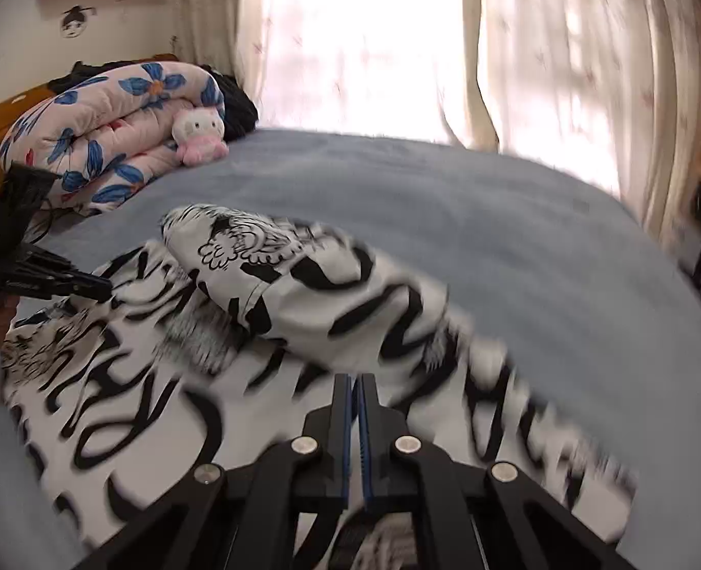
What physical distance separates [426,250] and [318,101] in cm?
101.8

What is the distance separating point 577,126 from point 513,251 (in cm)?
87.1

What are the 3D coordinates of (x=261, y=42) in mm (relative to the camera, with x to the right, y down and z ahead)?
(-376, -1041, 1006)

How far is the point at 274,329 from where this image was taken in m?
0.188

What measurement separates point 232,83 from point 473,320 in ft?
4.488

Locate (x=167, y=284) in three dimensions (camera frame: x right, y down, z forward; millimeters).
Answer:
(-180, -2, 271)

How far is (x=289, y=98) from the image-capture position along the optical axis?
1107 mm

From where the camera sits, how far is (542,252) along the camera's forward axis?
373 millimetres

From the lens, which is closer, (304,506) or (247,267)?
(304,506)

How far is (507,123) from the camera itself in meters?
0.880

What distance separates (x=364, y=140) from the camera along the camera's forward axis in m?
0.950

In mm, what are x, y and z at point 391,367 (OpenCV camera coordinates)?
(27, 53, 198)

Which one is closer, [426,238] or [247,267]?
[247,267]

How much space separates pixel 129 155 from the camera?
0.659m

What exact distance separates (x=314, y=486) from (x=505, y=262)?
35.9 centimetres

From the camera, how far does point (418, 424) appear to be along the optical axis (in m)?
0.172

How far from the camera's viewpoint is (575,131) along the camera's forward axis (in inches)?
31.07

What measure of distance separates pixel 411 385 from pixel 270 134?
1.164 m

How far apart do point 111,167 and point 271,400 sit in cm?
83.4

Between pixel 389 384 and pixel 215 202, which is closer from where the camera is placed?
pixel 389 384

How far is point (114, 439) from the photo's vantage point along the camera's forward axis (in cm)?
14.9

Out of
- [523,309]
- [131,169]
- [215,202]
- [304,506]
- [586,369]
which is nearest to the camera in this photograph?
[304,506]

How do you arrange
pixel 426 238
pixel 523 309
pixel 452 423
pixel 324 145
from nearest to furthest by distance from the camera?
pixel 452 423 < pixel 523 309 < pixel 426 238 < pixel 324 145
